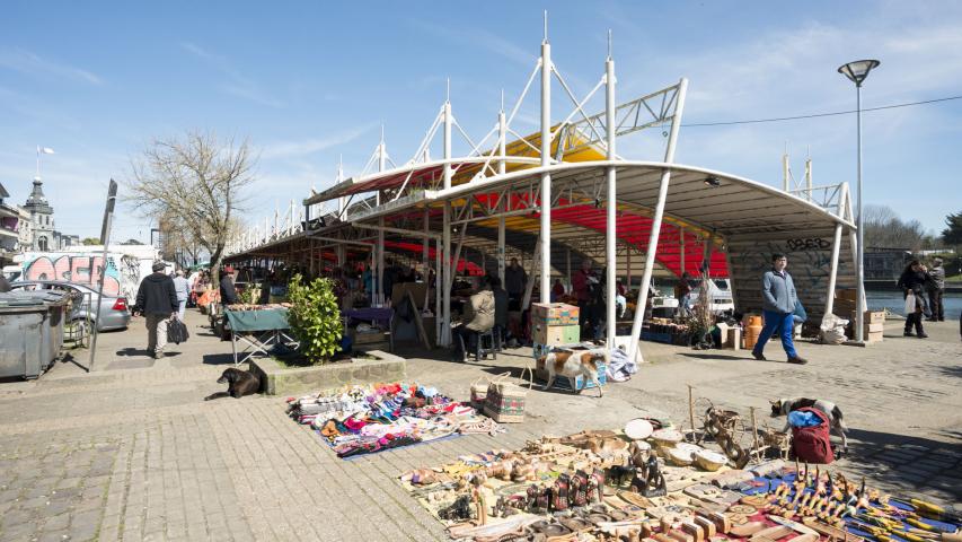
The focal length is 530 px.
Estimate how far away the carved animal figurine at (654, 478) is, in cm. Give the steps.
Edge pixels: (655, 455), (655, 496)
Physical span ~ 31.0 cm
Span in the image = 496 - 455 = 41 px
Depth = focal length * physical span / span in the image = 530 * 31.0 / 41 = 400.7 cm
